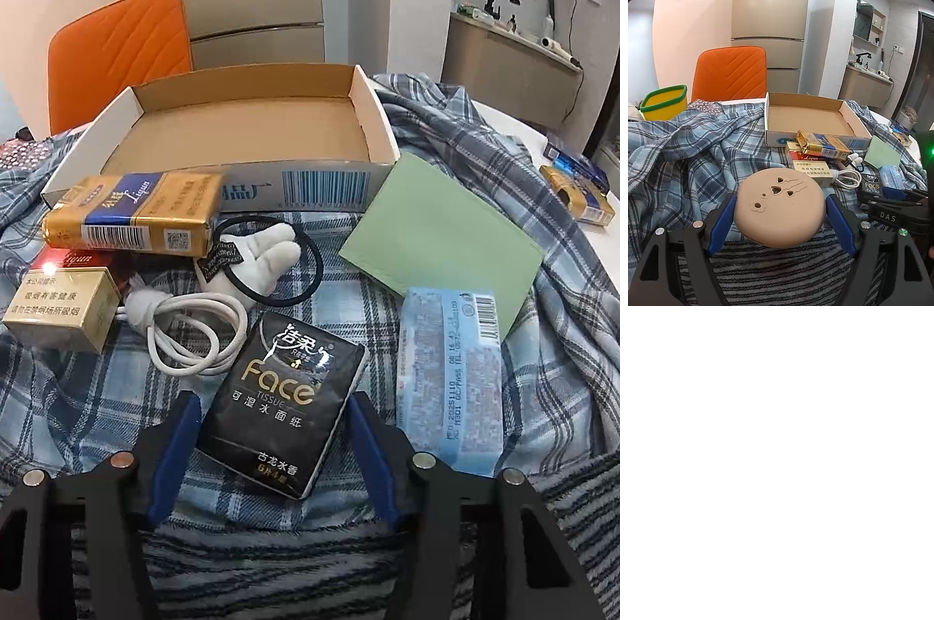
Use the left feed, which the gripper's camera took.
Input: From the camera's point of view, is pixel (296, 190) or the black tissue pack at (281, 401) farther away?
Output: pixel (296, 190)
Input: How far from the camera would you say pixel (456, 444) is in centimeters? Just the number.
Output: 9.8
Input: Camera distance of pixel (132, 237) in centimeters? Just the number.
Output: 12.3
